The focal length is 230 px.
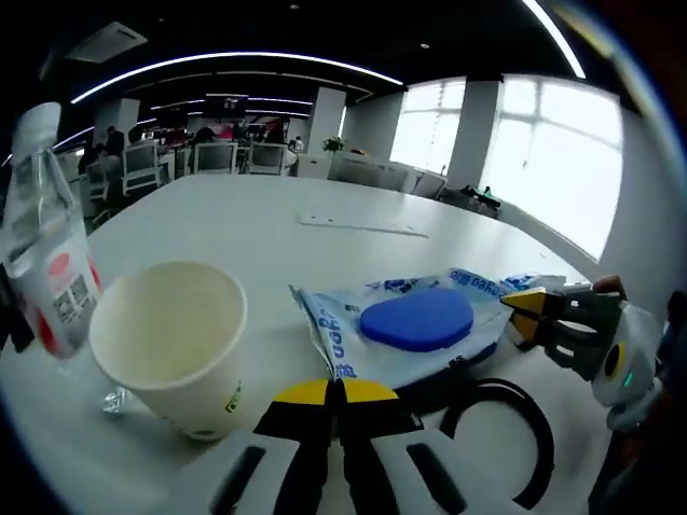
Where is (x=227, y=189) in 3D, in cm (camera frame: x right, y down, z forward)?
(-34.7, -21.0, 60.1)

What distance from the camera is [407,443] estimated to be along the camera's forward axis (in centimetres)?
5.1

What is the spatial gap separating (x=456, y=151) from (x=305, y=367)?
11.394 feet

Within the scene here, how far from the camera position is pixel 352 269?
302 mm

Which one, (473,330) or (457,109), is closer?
(473,330)

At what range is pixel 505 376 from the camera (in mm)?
165

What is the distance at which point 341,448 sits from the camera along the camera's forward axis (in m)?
0.10

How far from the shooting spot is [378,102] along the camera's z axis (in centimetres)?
462.4

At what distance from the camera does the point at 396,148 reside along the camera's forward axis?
4.26 m

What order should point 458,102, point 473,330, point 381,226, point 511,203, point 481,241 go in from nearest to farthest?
1. point 473,330
2. point 381,226
3. point 481,241
4. point 511,203
5. point 458,102

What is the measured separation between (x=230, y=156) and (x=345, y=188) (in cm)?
217.5

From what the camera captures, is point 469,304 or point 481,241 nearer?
point 469,304

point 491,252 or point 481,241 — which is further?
point 481,241

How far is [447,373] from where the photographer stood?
5.33 inches

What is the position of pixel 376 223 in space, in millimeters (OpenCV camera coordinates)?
(75, -77, 510)

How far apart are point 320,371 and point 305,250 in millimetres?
201

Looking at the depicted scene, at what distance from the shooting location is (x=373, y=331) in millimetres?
170

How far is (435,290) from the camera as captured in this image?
8.91 inches

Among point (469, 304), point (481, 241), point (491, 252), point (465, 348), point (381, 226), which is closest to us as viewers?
point (465, 348)

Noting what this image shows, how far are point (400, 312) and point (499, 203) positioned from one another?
264.2cm

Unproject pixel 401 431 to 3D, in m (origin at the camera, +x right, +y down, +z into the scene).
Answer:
(0.020, 0.057, 0.058)

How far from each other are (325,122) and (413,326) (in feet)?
19.90

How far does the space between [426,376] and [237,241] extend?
0.978 feet
